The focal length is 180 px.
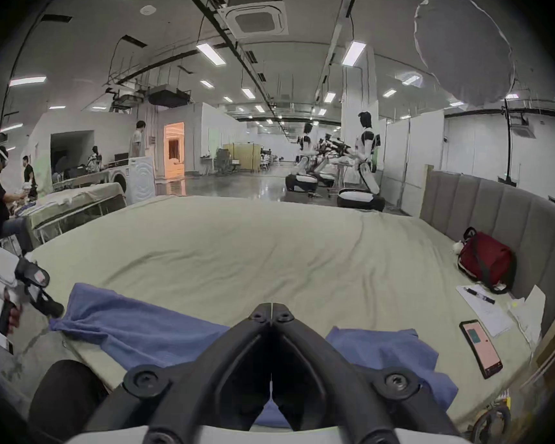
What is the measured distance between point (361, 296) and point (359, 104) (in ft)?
21.119

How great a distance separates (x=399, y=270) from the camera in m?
0.458

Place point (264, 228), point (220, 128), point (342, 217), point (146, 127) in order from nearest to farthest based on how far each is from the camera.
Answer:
point (264, 228) → point (342, 217) → point (146, 127) → point (220, 128)

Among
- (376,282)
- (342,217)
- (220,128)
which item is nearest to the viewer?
(376,282)

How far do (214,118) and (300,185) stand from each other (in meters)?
5.625

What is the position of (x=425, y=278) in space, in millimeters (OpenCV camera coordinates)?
(436, 161, 407)

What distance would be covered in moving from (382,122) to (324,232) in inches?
176.91

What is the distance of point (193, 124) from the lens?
6.072 meters

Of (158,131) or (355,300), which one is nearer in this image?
(355,300)

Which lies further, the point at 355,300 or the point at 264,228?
the point at 264,228

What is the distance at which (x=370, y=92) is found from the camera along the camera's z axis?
4.523m

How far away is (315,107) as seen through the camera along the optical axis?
7234 millimetres

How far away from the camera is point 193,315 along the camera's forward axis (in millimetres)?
282

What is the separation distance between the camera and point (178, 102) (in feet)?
18.114

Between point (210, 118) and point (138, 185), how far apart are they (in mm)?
5689

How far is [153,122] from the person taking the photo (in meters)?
5.842

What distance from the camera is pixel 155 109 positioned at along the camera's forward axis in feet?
18.755

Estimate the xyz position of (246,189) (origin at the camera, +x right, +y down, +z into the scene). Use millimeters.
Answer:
(-760, -797, 4375)

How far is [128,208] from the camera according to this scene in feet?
3.081

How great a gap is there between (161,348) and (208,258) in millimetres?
294

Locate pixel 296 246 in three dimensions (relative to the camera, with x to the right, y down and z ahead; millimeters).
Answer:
(60, 80, 582)

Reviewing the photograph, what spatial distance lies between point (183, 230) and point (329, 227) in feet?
1.987
